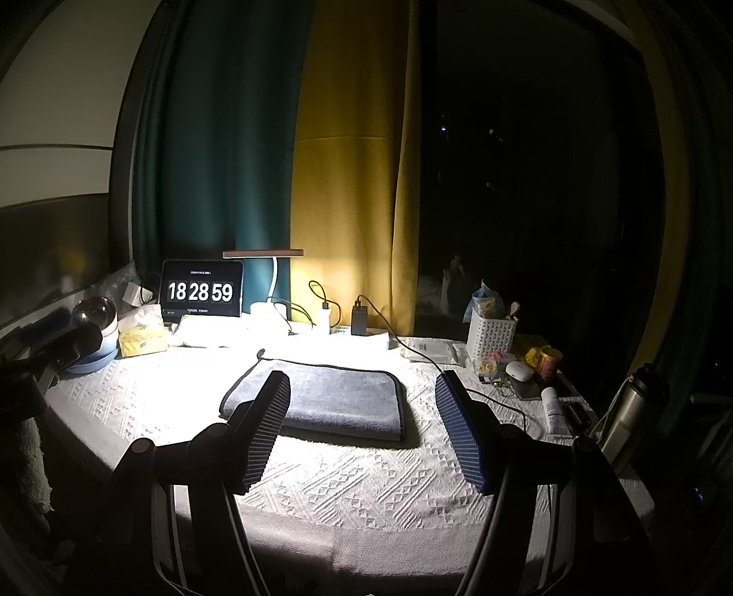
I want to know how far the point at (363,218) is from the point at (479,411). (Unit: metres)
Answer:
About 0.602 meters.
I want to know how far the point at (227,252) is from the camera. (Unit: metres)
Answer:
The depth is 0.485 meters.
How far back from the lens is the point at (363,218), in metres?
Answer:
I'd estimate 0.641 meters.
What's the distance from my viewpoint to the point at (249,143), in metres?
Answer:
Somewhere near 0.597 meters.
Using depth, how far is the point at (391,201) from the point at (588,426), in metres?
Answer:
About 0.632 meters.
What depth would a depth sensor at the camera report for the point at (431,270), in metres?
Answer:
That's 0.708 meters.
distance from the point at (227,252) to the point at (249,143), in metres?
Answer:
About 0.330 meters.
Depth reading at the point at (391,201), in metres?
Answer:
Around 0.614 meters.
